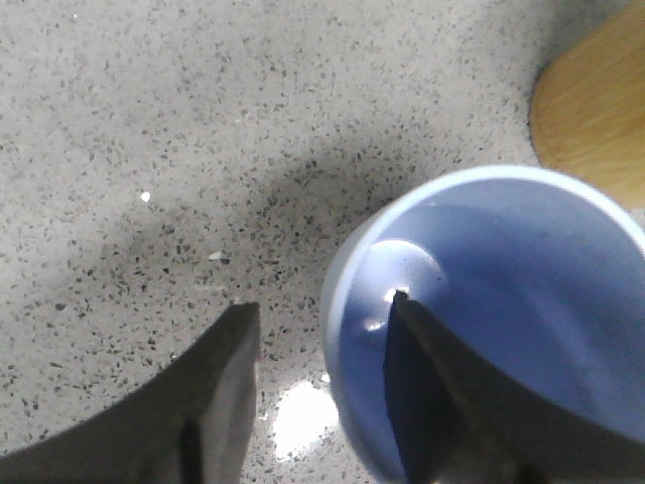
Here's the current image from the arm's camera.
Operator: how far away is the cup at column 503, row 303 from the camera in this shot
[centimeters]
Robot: 17.0 cm or so.
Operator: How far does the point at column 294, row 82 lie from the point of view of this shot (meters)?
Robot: The camera is 0.215 m from the point at column 294, row 82.
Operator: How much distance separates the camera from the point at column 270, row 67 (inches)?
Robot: About 8.4 in.
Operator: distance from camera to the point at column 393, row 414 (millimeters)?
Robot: Roughly 114 mm.
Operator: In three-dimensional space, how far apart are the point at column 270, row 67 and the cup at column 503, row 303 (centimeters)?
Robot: About 13.4 cm.
